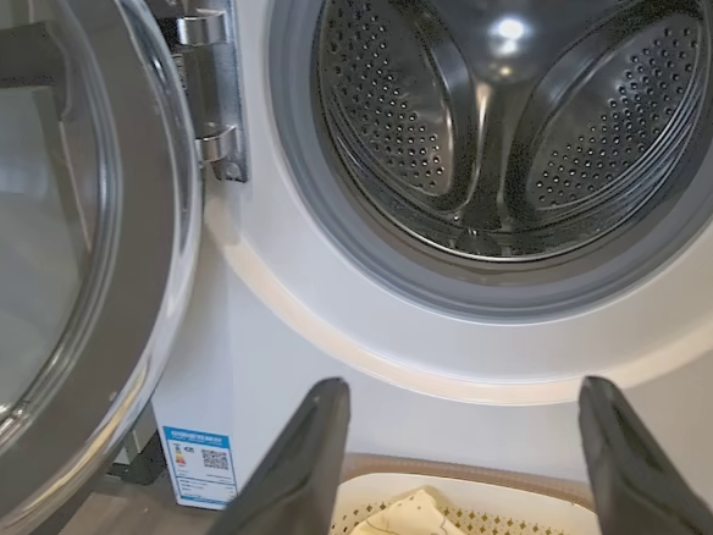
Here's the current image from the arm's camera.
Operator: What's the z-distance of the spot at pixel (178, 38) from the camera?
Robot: 39.1 centimeters.
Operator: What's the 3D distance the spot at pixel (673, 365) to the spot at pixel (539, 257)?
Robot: 13.9 centimeters.
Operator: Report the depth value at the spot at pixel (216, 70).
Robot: 42.6 centimeters.
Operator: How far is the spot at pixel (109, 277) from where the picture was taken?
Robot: 34.8 centimeters.
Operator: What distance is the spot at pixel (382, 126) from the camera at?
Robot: 43.3 centimeters.
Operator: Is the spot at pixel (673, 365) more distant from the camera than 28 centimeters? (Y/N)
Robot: Y.
